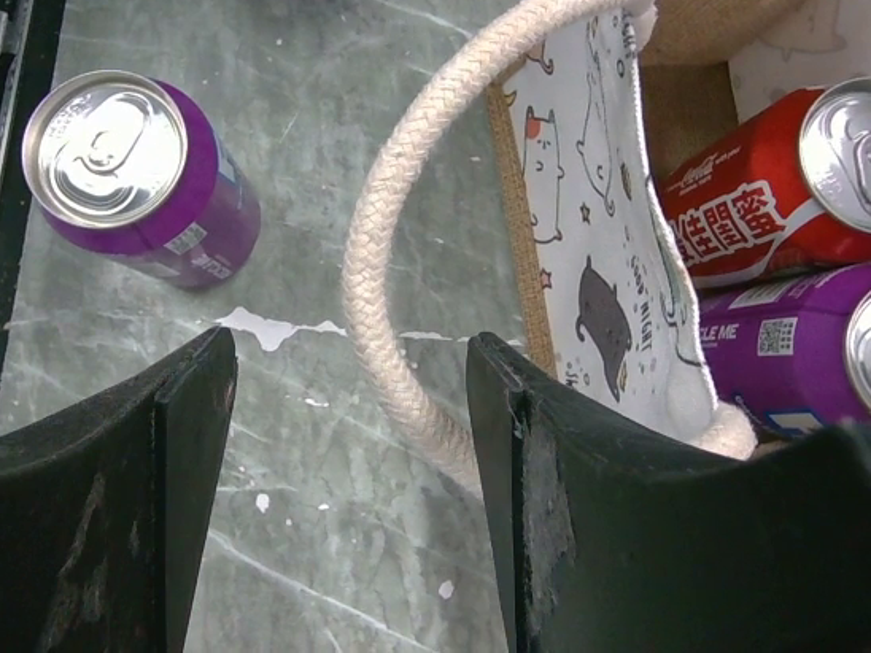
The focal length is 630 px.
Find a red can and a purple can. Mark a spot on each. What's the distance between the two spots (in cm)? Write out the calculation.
Red can: at (773, 200), depth ≈ 21.2 cm
Purple can: at (131, 175), depth ≈ 20.1 cm
Gap across the image ≈ 21.5 cm
Depth gap = 21.2 - 20.1 = 1.1 cm
Straight-line distance = sqrt(gap across the image^2 + depth gap^2) = sqrt(21.5^2 + 1.1^2) = 21.5 cm
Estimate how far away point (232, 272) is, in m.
0.299
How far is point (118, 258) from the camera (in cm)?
22.0
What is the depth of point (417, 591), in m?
0.288
